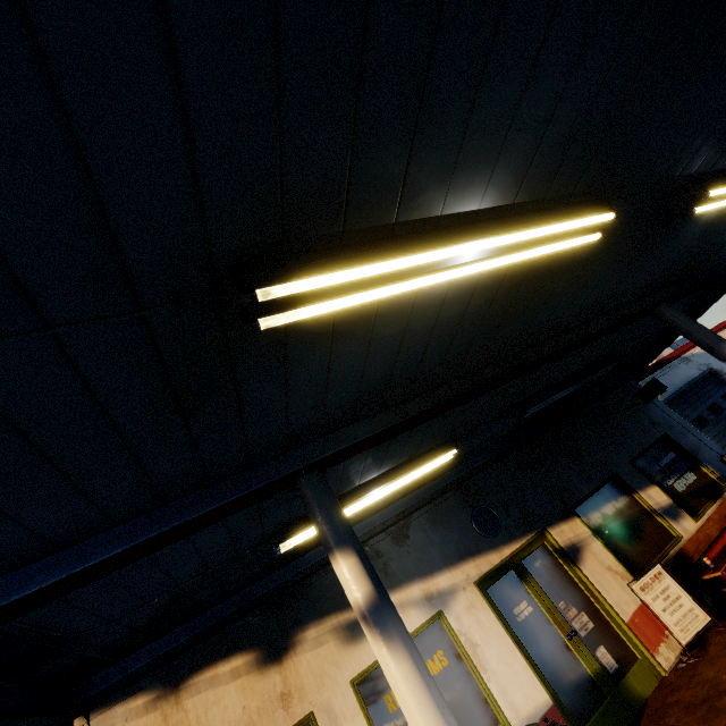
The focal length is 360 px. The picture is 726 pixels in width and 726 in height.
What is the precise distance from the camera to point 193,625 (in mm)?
5199

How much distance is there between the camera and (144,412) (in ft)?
6.64

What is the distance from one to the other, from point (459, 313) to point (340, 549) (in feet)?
7.08

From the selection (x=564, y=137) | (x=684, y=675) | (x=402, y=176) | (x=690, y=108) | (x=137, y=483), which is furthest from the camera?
(x=684, y=675)

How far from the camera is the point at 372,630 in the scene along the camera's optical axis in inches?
101

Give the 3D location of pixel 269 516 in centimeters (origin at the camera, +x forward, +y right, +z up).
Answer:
(405, -105, -172)

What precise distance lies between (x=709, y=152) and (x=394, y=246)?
147 inches

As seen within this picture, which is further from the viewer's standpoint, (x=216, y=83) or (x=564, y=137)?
(x=564, y=137)

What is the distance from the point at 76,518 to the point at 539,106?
147 inches

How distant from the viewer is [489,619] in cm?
593

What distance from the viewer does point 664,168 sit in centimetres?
320

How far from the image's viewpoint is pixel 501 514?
7.16 m

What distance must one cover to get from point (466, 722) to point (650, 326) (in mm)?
8007

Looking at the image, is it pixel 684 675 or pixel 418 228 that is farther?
pixel 684 675

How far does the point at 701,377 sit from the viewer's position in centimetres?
1250

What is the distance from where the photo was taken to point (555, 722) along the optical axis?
505cm

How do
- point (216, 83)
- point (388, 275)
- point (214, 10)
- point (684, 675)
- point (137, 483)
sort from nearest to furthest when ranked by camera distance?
point (214, 10)
point (216, 83)
point (388, 275)
point (137, 483)
point (684, 675)

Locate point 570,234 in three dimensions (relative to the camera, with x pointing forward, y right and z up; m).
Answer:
(2.89, 1.65, 1.03)

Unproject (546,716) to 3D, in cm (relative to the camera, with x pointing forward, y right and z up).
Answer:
(522, 264, -508)

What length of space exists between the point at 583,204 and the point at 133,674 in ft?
24.1

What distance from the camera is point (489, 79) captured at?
170 centimetres

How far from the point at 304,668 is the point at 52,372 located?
224 inches
